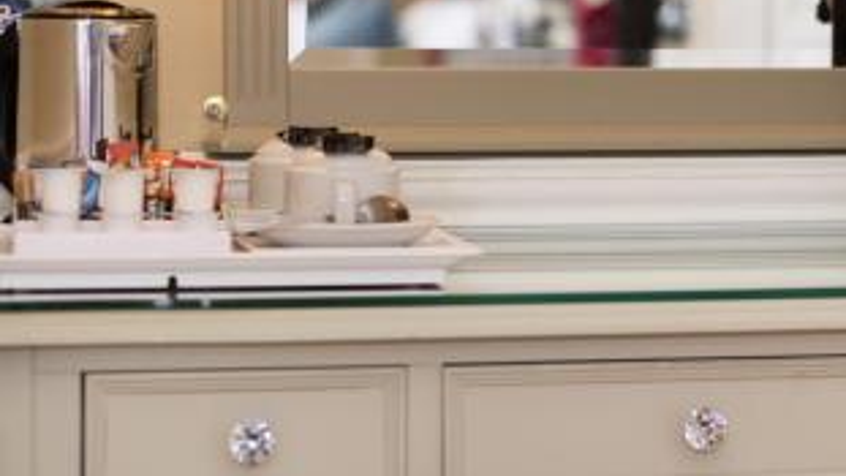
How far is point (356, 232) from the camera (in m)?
2.788
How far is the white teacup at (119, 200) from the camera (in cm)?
276.5
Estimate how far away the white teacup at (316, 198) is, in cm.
283.5
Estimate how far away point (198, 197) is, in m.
2.795
